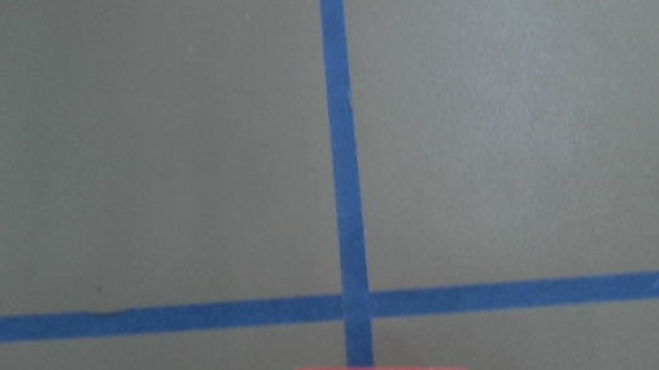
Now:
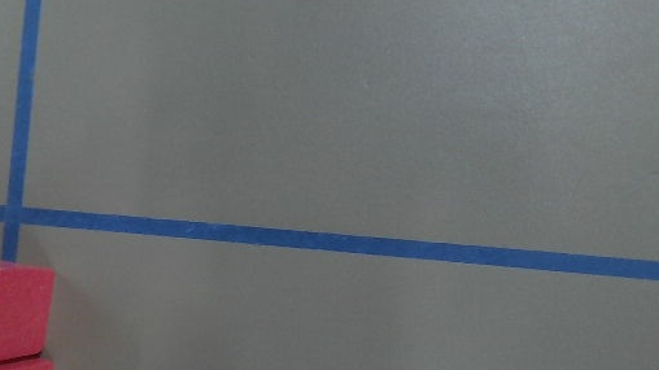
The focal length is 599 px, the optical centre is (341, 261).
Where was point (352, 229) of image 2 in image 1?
out of view
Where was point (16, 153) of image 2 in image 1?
[347, 219]
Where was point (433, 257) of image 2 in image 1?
out of view
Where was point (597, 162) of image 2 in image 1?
out of view
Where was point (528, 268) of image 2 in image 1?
out of view
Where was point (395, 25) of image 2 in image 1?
out of view
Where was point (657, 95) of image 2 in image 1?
out of view
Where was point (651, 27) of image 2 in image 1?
out of view
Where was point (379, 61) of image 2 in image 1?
out of view
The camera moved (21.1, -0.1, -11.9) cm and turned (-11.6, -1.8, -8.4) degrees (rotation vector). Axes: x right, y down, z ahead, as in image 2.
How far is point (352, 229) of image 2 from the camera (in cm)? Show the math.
Same point in image 1: out of view, so can't triangulate
Depth ≈ 33.5 cm
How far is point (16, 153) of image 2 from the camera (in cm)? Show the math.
Same point in image 1: (347, 219)
Lens distortion: small
Corrected for the turn = (347, 219) rotated by (11.6, 1.8, 8.4) degrees = (382, 97)
Shift in x = 382 - 16 = 366 px
Pixels from centre = 382 - 341 = 41 px
Depth = (focal length · move right - pixels from centre · move ahead) / shift = (599 · 21.1 - 41 · (-11.9)) / 366 = (12638.9 - (-487.9)) / 366 = 13126.8 / 366 = 35.9 cm
